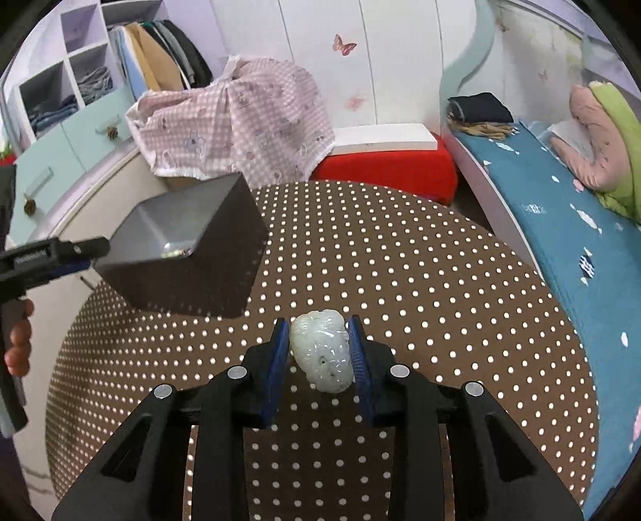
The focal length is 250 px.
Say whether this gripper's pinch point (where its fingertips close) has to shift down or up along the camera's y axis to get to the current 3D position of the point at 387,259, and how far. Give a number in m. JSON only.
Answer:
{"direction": "up", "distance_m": 0.043}

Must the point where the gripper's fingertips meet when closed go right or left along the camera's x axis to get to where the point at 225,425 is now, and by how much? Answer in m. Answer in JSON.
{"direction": "left", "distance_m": 0.025}

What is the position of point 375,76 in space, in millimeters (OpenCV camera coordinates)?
(322, -1023, 1008)

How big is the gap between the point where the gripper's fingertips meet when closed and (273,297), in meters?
0.06

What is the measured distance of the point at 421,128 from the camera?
109.5 cm

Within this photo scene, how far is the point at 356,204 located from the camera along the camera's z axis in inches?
9.11

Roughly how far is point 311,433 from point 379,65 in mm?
1469

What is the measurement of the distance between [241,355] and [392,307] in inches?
4.16

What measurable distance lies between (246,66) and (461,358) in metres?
1.39

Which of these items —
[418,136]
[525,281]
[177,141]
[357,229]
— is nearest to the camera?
[525,281]

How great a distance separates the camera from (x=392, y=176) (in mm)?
1107

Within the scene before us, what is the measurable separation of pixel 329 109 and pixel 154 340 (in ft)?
4.68

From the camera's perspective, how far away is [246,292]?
183mm

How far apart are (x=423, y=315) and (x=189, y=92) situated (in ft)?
3.78

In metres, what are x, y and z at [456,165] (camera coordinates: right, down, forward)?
(0.714, -0.517, 1.032)

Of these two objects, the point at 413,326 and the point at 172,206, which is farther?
the point at 172,206

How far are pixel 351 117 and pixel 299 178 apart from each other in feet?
2.16

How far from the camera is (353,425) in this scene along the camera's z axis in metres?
0.11

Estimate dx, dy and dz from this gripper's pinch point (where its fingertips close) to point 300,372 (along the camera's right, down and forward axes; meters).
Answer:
(-0.010, 0.026, 0.011)

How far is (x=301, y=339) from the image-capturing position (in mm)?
120

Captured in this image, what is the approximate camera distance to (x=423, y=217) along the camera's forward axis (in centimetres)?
20.1

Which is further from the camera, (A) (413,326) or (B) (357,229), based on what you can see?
(B) (357,229)

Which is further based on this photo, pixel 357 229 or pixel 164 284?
pixel 357 229

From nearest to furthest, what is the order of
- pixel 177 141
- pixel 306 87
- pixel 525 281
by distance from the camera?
pixel 525 281 → pixel 177 141 → pixel 306 87

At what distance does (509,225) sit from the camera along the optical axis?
601 mm

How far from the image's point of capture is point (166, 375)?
152 mm

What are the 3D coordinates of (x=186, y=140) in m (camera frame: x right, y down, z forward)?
(-0.430, -0.423, 0.665)
